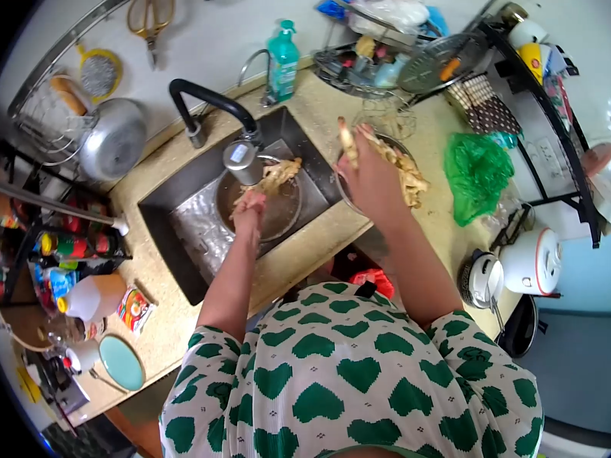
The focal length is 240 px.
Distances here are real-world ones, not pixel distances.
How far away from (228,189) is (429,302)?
2.205ft

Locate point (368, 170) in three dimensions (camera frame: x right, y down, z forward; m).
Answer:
(0.085, -0.079, 0.305)

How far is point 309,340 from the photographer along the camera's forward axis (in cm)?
26.8

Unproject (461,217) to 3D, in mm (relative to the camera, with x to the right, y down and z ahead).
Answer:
(560, -38, 721)

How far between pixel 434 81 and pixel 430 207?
1.382 ft

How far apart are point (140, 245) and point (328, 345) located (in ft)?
1.961

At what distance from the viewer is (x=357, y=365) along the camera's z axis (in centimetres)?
22.3

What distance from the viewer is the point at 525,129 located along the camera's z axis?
0.527 meters

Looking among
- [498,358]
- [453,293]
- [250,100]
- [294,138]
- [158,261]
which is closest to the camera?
[498,358]

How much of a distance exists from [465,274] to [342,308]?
51.4 cm

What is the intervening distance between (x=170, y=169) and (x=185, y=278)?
3.017 ft

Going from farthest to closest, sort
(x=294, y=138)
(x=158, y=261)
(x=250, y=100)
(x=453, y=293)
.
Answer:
1. (x=294, y=138)
2. (x=250, y=100)
3. (x=158, y=261)
4. (x=453, y=293)

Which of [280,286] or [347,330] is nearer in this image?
[347,330]

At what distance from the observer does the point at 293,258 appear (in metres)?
0.605

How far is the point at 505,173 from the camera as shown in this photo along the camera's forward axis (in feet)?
2.030

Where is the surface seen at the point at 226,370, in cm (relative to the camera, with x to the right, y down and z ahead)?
(-10.7, 18.2, 25.4)

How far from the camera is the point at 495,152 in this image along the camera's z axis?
58.7 centimetres

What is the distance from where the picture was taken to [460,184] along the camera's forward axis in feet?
2.387

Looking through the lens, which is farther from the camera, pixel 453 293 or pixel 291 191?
pixel 291 191

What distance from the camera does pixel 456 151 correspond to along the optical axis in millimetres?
709

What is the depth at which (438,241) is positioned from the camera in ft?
2.267

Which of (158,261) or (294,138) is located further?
(294,138)

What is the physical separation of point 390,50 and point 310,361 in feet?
2.596
